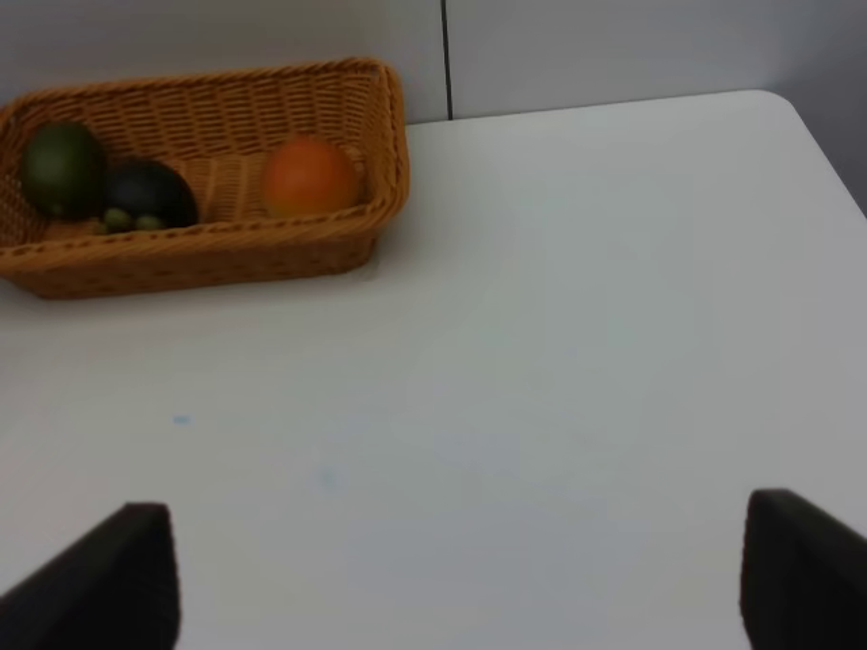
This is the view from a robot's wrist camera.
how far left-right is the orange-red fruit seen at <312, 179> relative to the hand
It comes to 8.1 centimetres to the left.

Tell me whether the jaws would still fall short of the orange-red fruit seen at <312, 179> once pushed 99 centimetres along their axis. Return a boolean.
false

